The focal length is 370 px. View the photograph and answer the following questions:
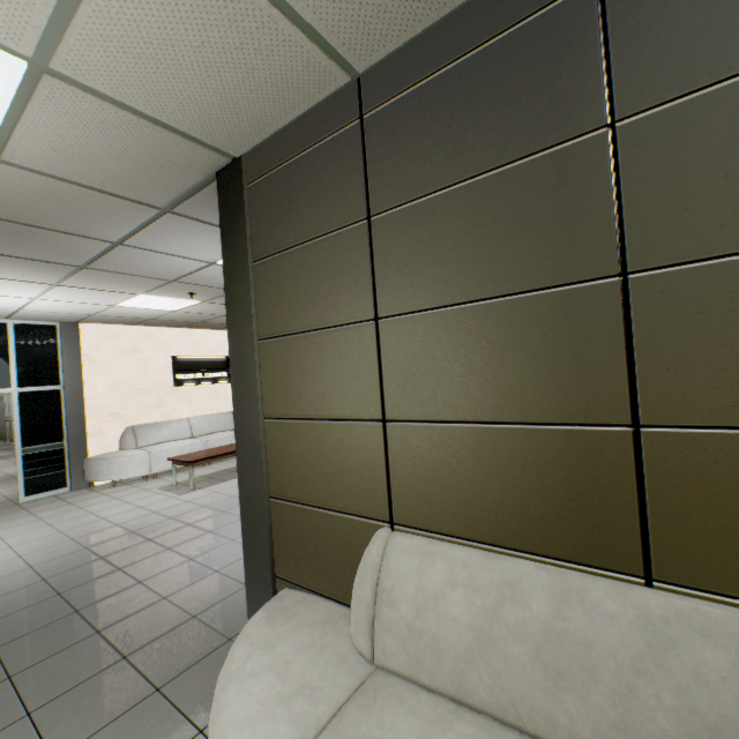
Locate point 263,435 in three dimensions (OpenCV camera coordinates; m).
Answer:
(-0.67, 0.42, 2.35)

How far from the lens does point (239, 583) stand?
134 inches

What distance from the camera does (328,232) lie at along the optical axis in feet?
6.49

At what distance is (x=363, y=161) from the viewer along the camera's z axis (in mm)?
1827

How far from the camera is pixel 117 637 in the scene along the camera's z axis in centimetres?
278

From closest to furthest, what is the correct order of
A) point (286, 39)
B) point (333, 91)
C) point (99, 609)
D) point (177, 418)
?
point (286, 39) < point (333, 91) < point (99, 609) < point (177, 418)

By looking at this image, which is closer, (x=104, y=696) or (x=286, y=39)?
(x=286, y=39)

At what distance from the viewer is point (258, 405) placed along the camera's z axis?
234cm

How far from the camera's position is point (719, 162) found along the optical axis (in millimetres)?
1073

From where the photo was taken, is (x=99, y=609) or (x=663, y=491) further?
(x=99, y=609)

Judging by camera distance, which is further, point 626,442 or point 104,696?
point 104,696

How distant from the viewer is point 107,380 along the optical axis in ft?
25.5

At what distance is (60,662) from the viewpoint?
257 cm

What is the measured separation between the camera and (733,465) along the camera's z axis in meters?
1.08

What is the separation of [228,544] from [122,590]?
1057 mm

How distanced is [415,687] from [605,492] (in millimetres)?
1042

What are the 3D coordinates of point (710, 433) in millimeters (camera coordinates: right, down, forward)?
(1022, 192, 1106)

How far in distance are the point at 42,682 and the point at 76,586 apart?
1388 mm

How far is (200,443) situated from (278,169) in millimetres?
7522

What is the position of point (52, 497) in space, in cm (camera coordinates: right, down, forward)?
(-586, 236, 683)

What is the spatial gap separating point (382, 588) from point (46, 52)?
269cm

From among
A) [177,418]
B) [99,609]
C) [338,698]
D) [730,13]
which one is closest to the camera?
[730,13]

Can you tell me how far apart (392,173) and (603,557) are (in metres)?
1.78
